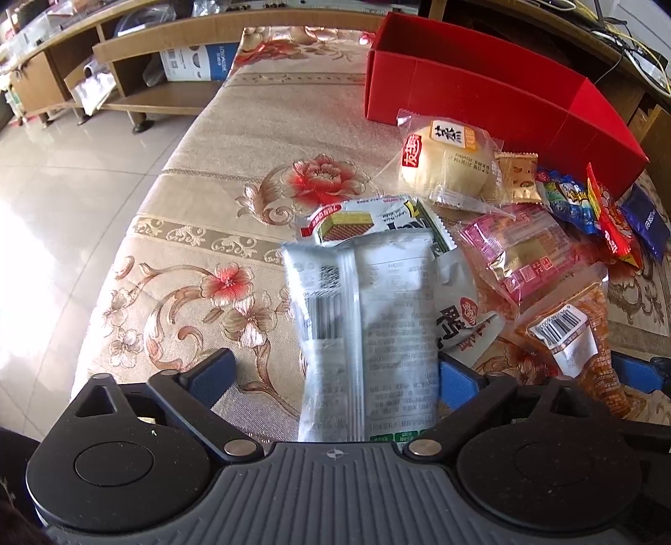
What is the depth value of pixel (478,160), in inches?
6.4in

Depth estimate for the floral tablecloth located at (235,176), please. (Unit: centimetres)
20.5cm

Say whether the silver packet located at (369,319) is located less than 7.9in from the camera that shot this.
yes

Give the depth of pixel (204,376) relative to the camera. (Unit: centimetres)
10.9cm

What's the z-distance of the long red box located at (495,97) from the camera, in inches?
7.4in

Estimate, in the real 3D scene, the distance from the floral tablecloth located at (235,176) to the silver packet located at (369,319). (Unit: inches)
5.7in

